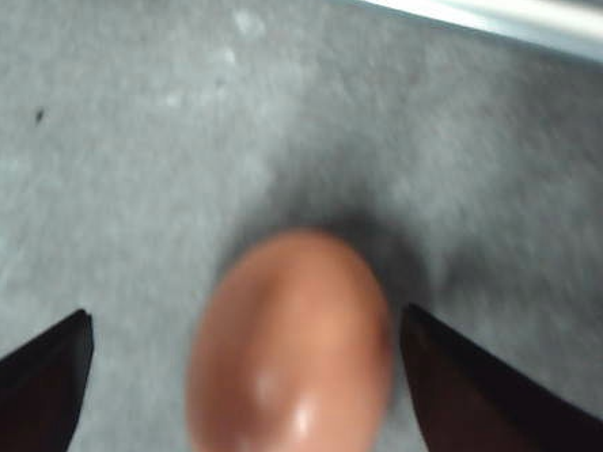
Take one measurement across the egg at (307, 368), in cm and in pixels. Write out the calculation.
Actual span ≈ 4.4 cm
Edges: (188, 368), (393, 368)
Span in pixels = 393 - 188 = 205 px
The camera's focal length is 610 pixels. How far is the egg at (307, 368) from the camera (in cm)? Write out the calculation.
Depth = focal length * actual span / span in pixels = 610 * 4.4 / 205 = 13.1 cm
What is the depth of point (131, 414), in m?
0.162
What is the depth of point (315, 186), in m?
0.161
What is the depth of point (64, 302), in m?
0.173
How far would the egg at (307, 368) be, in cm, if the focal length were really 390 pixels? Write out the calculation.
Depth = focal length * actual span / span in pixels = 390 * 4.4 / 205 = 8.4 cm
